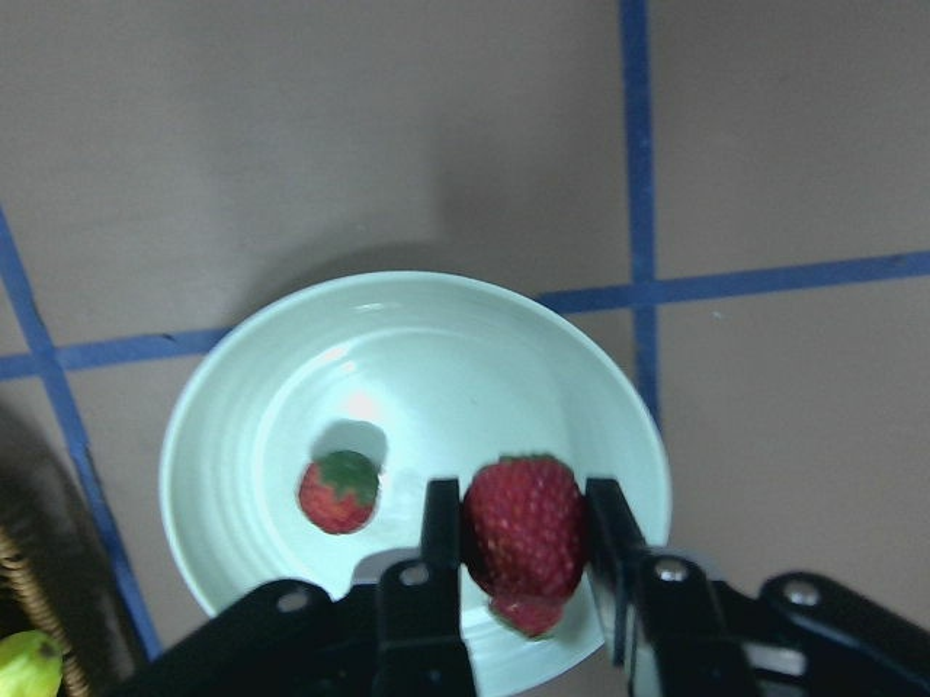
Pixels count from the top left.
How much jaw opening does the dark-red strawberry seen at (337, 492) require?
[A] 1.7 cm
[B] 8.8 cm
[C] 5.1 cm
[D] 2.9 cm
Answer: D
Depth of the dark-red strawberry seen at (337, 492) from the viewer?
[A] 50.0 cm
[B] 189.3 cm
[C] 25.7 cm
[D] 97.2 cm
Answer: C
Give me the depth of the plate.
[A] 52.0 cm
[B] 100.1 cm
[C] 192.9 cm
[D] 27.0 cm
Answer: D
